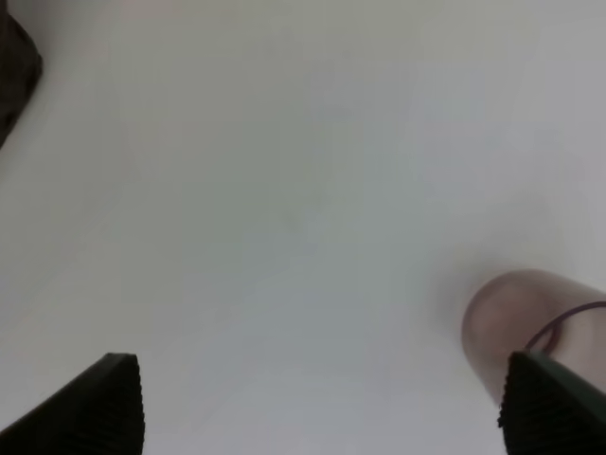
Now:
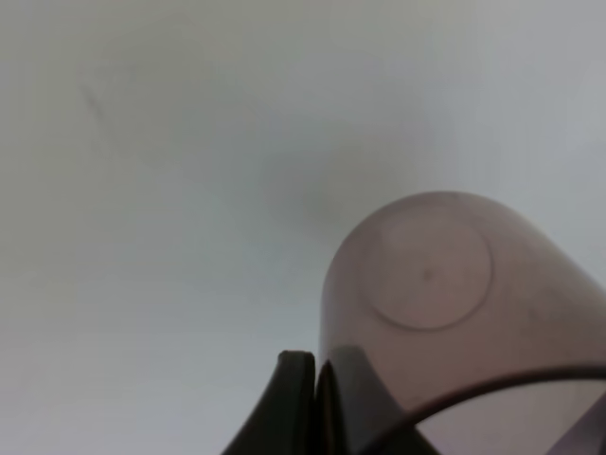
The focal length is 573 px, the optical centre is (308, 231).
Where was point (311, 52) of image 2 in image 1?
[409, 191]
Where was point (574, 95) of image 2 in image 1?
[592, 217]
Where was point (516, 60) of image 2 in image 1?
[547, 194]
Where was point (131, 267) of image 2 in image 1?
[287, 333]
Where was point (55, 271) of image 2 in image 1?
[238, 334]
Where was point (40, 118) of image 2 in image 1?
[242, 233]
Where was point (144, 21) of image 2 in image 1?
[309, 175]
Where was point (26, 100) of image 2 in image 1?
[236, 221]
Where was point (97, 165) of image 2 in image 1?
[272, 262]
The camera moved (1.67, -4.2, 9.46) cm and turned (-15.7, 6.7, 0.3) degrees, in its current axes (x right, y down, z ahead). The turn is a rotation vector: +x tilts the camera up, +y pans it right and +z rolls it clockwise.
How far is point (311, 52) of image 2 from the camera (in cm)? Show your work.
Same point in image 1: (409, 191)
Lens distortion: small
Corrected for the turn = (409, 191) rotated by (15.7, -6.7, -0.3) degrees = (344, 27)
Shift in x = 344 − 311 = 33 px
Pixels from centre = 344 − 308 = 36 px
Depth = (focal length × move right − pixels from centre × move ahead) / shift = (573 × 1.67 − 36 × 9.46) / 33 = (956.91 − 340.56) / 33 = 616.35 / 33 = 18.7 cm
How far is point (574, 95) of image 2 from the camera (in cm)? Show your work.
Same point in image 1: (592, 217)
Lens distortion: small
Corrected for the turn = (592, 217) rotated by (15.7, -6.7, -0.3) degrees = (522, 58)
Shift in x = 522 − 574 = -52 px
Pixels from centre = 522 − 308 = 214 px
Depth = (focal length × move right − pixels from centre × move ahead) / shift = (573 × 1.67 − 214 × 9.46) / (-52) = (956.91 − 2024.44) / (-52) = -1067.53 / (-52) = 20.5 cm
